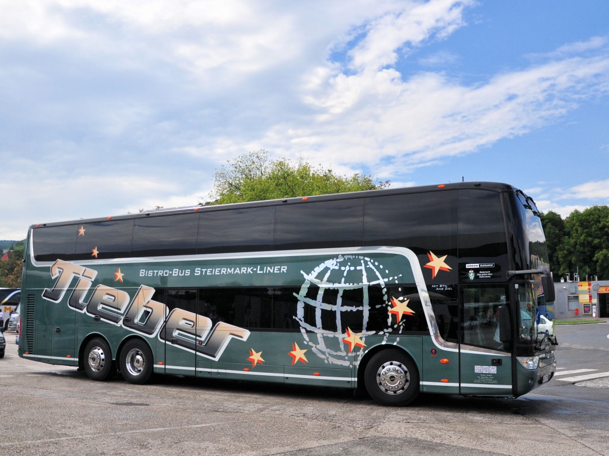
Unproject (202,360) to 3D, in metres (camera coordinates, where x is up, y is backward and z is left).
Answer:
(-2.84, -13.80, 2.18)

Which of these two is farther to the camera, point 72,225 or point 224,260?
point 72,225

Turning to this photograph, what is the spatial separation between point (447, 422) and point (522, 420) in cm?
120

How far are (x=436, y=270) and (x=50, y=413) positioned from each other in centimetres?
667

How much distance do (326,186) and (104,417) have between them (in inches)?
1765

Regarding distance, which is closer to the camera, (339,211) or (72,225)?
(339,211)

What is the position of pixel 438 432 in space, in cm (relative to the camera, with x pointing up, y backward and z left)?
(-281, -882, -184)

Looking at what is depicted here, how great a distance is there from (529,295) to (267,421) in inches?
187

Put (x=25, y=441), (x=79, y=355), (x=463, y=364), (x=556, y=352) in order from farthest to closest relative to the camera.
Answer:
(x=556, y=352) > (x=79, y=355) > (x=463, y=364) > (x=25, y=441)

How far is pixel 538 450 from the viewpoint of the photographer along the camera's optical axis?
7.57 m

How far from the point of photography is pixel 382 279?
11.5 metres

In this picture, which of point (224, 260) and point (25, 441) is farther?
point (224, 260)

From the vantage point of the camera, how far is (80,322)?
52.5 feet

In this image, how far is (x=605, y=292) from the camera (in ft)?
216

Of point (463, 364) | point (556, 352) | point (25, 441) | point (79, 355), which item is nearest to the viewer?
point (25, 441)

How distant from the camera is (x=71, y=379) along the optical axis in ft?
52.9

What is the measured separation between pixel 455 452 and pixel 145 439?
12.5 ft

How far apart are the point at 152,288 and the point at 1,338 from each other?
1128cm

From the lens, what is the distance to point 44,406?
1096 cm

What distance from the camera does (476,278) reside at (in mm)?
10672

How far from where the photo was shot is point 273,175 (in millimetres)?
54876

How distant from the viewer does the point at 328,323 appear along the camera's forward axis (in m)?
12.0

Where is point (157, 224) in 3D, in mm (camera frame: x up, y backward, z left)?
(83, -14741, 3348)
